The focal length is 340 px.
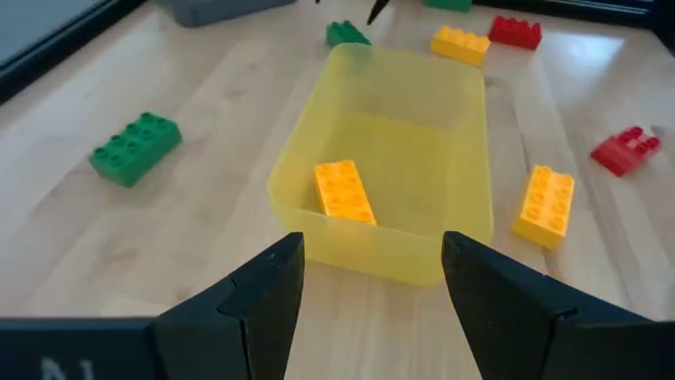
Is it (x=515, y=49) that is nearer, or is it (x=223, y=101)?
(x=223, y=101)

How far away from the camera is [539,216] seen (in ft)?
0.79

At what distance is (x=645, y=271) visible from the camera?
241 mm

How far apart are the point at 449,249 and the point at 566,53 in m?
0.47

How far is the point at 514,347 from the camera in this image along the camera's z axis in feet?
0.23

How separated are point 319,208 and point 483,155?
12.1 cm

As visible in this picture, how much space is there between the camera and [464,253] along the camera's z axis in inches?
3.52

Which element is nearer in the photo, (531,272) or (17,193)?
(531,272)

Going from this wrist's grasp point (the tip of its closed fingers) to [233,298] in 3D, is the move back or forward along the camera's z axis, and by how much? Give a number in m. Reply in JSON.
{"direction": "back", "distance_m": 0.045}

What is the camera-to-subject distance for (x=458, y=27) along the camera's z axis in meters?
0.46

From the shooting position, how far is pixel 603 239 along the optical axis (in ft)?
0.84

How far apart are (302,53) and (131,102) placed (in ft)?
0.62

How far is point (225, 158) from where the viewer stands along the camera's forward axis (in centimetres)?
28.7

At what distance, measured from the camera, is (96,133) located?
0.973 feet

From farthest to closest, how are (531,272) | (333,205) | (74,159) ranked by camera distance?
1. (74,159)
2. (333,205)
3. (531,272)

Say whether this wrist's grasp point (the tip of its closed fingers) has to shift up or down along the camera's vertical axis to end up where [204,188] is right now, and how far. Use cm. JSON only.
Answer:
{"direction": "up", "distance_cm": 2.3}

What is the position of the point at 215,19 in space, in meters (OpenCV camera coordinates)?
(-0.157, -0.220, 0.429)

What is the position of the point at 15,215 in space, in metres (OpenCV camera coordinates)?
(-0.231, 0.016, 0.240)

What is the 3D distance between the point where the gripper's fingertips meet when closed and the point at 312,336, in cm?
11.6

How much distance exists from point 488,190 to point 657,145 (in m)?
0.23

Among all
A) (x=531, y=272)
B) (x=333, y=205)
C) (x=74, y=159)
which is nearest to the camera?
(x=531, y=272)

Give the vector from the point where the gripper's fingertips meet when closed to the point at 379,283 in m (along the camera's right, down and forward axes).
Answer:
(0.016, 0.040, 0.115)

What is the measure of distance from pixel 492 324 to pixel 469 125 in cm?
23.5

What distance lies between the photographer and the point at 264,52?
1.299 feet

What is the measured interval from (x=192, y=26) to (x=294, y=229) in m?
0.36

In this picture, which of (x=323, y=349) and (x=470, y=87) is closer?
(x=323, y=349)

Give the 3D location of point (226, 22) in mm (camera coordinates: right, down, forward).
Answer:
(-146, -219, 435)
